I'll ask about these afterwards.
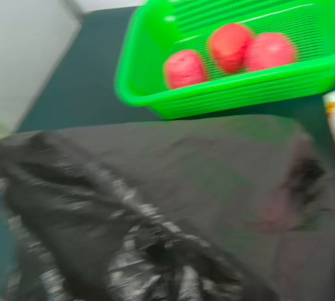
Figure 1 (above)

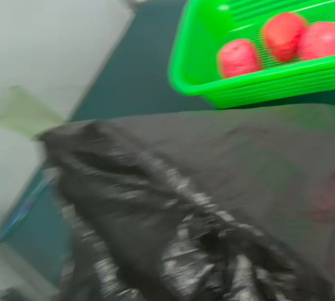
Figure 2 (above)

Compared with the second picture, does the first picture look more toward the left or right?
right
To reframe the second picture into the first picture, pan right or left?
right
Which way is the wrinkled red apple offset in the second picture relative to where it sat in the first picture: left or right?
right
